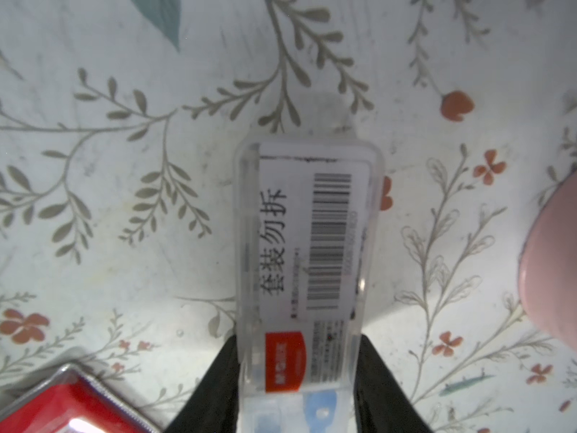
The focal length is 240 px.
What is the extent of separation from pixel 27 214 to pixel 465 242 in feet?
0.501

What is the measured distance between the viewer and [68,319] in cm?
9.0

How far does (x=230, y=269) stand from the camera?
0.294 ft

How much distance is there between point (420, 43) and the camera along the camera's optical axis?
0.072 m

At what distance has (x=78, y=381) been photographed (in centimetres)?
9.5

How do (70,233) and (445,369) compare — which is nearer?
(70,233)

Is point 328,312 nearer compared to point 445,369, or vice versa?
point 328,312

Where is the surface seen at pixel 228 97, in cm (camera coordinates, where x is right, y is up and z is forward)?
(-1.8, 3.3, 7.3)

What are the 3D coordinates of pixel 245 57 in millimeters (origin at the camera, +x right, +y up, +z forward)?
(-12, 43, 70)

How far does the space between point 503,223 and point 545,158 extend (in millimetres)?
27

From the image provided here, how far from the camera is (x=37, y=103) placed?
0.229 ft

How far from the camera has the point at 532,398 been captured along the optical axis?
0.418 feet

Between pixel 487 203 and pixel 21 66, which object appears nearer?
pixel 21 66

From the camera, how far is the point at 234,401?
0.082 metres

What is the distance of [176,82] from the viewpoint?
7.1 cm

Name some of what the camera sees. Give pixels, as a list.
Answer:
- small clear box [304, 240]

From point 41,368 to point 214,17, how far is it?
12.9 centimetres

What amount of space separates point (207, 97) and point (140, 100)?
0.062ft
